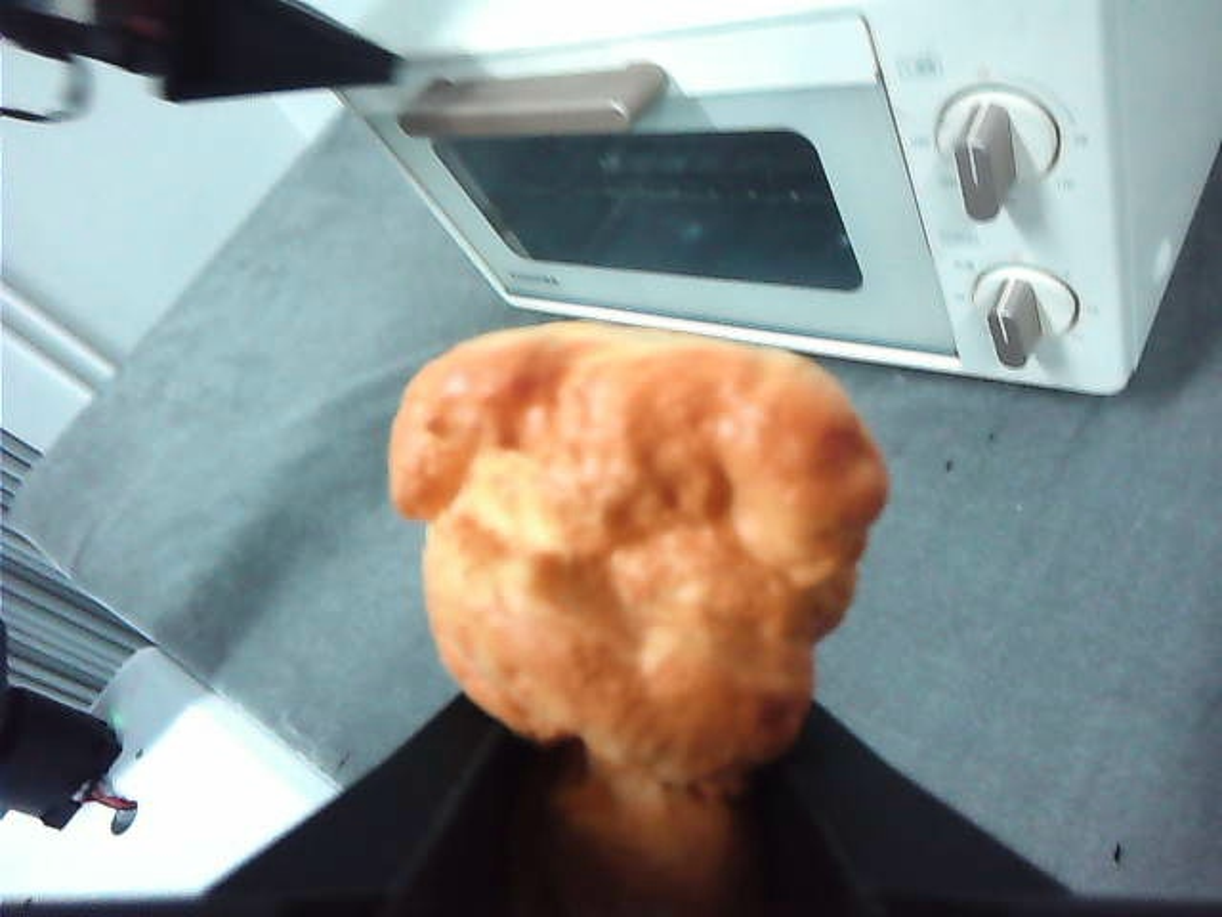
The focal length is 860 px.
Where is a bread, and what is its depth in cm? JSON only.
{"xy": [640, 545], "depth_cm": 8.0}
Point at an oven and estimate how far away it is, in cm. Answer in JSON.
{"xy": [1127, 191], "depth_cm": 26.5}
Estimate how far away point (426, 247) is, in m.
0.698
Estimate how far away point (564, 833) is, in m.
0.084
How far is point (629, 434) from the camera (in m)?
0.079
